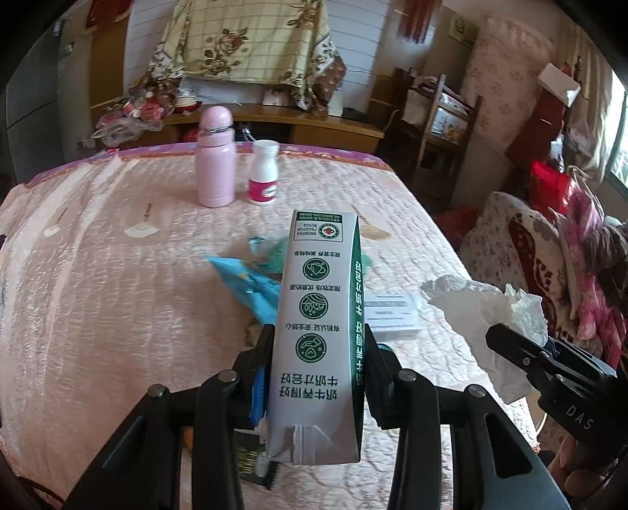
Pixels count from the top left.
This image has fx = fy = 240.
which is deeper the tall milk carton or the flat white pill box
the flat white pill box
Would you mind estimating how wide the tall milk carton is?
3.4 cm
